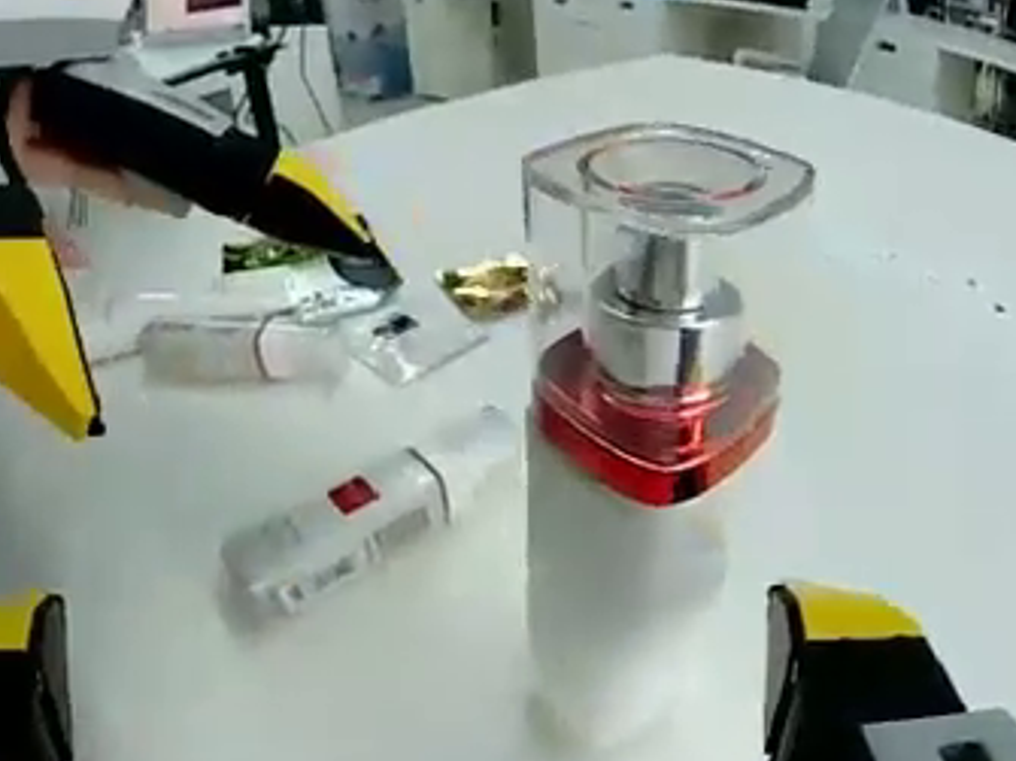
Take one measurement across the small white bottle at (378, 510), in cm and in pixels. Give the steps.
Actual size: about 3.4 cm
Opposite edges: (357, 470), (399, 551)
Size in pixels = sqrt((399 - 357)^2 + (551 - 470)^2) = 91 px
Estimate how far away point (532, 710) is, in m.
0.172
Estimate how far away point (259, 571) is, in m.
0.201
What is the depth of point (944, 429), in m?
0.230
